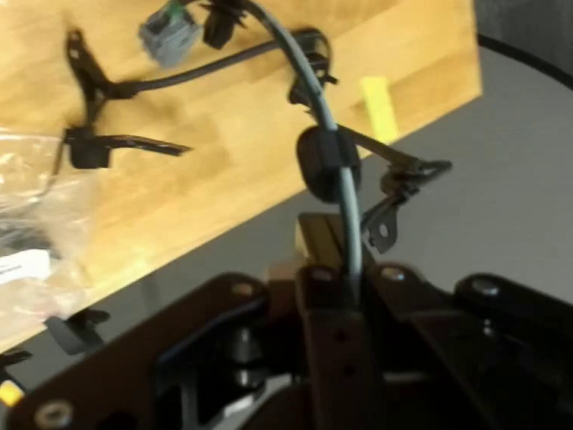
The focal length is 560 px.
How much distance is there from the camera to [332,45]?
0.53 metres

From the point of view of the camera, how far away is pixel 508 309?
118 millimetres

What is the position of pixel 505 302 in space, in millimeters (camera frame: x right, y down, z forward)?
(45, 18, 120)

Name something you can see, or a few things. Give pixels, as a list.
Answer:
- long black cable (313, 87)

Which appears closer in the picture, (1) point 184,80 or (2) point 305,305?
(2) point 305,305

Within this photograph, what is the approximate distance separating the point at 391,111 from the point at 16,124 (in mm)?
373

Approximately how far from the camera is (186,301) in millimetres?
114

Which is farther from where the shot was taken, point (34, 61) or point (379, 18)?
point (379, 18)

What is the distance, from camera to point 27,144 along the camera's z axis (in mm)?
469

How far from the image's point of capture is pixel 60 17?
419mm

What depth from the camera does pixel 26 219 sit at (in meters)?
0.51

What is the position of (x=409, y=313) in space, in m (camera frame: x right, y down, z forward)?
(0.023, 0.019, 0.110)

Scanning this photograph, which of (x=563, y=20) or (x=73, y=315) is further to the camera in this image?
(x=563, y=20)

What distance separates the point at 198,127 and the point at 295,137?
4.24 inches

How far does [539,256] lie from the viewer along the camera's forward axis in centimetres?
79.5

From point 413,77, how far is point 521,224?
0.34 metres

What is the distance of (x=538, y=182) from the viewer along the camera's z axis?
840mm

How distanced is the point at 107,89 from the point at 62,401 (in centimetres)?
42.3
